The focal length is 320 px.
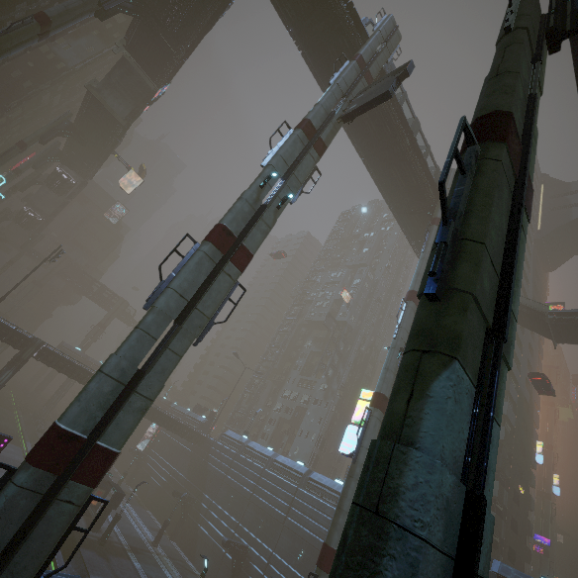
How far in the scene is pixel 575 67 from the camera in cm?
1273

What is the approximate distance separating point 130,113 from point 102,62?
3106 cm

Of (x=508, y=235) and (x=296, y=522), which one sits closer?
(x=508, y=235)

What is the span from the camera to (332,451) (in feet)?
189

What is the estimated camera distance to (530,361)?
156 feet

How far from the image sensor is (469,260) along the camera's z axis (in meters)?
4.24

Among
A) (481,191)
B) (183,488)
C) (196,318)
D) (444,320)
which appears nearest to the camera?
(444,320)

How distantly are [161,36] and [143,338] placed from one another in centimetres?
3569

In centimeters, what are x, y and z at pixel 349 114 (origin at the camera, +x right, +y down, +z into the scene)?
(364, -1036, 1860)

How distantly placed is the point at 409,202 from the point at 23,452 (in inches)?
2404

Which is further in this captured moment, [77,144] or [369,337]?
[369,337]

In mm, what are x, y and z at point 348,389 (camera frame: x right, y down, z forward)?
(12118, 20153, 63658)

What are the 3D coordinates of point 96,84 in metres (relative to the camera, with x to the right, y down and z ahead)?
(-23.72, -25.25, 39.15)

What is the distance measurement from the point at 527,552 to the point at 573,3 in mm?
55278

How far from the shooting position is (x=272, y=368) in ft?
231

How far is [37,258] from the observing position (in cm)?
7475

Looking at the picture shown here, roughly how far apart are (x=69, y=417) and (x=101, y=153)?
52.0 metres

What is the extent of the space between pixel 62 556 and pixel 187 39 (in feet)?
155

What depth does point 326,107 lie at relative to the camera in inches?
751

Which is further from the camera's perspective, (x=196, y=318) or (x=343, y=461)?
(x=343, y=461)

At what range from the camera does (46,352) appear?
37183mm

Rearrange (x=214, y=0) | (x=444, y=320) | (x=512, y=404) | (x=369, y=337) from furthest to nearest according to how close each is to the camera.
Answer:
(x=369, y=337) → (x=512, y=404) → (x=214, y=0) → (x=444, y=320)

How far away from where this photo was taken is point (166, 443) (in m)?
55.2
